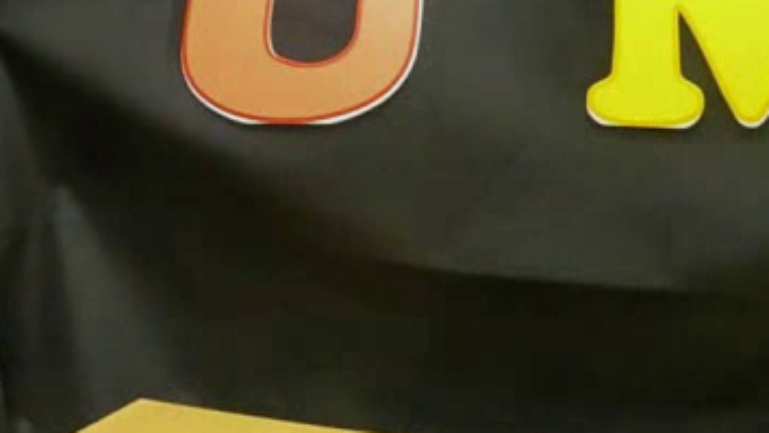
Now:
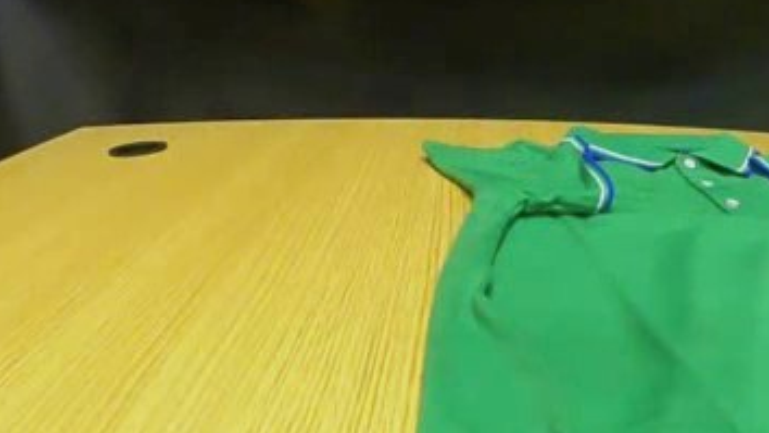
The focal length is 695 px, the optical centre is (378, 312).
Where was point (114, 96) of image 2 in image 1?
[183, 370]
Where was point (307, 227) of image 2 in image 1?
out of view
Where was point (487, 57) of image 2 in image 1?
[563, 378]
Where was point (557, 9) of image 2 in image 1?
[644, 329]
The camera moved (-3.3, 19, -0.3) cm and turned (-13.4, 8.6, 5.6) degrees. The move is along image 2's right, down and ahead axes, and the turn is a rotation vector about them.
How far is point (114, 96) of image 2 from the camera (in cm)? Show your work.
In image 1: (183, 370)
Lens distortion: too large to triangulate
Depth ≈ 69.6 cm
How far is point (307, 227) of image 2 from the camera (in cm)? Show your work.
In image 1: out of view, so can't triangulate
Depth ≈ 37.5 cm
